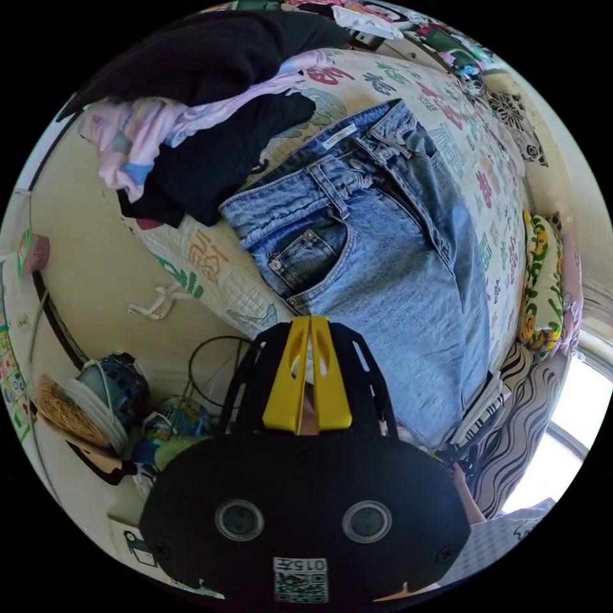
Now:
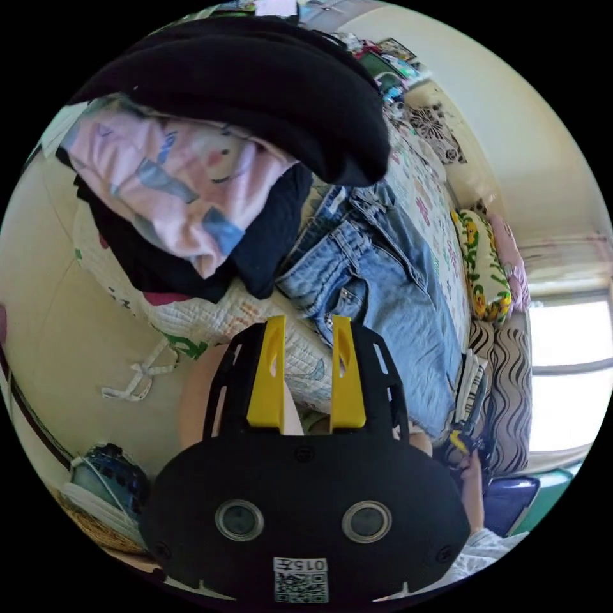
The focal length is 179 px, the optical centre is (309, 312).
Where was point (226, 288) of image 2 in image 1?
[182, 214]
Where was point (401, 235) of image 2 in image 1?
[427, 189]
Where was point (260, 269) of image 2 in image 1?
[193, 196]
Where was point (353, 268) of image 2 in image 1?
[335, 211]
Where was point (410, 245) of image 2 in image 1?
[439, 203]
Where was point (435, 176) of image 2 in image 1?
[512, 166]
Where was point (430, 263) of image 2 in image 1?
[466, 237]
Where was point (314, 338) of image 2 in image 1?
[263, 277]
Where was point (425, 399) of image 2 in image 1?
[420, 400]
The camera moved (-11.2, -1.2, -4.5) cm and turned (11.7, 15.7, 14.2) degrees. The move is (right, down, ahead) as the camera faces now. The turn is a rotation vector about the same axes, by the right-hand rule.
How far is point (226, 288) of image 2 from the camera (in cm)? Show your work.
In image 1: (182, 214)
Lens distortion: too large to triangulate
Depth by eye: about 15.6 cm
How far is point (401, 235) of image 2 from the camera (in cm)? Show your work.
In image 1: (427, 189)
Lens distortion: too large to triangulate
Depth by eye: about 29.6 cm
